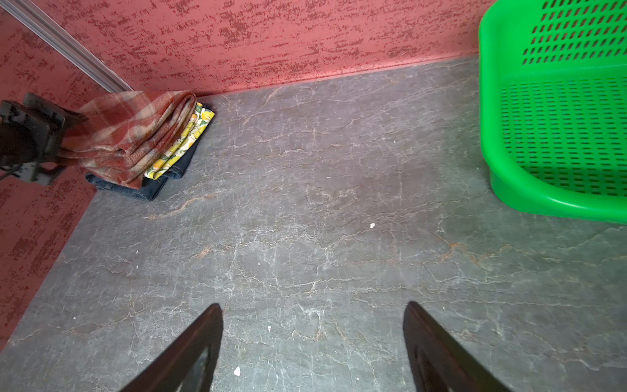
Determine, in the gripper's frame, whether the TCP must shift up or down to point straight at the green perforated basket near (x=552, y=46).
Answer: up
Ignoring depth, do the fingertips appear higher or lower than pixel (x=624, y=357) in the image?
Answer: higher
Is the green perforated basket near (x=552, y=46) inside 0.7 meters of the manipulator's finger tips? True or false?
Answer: true
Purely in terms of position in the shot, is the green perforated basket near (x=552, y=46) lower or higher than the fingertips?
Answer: higher
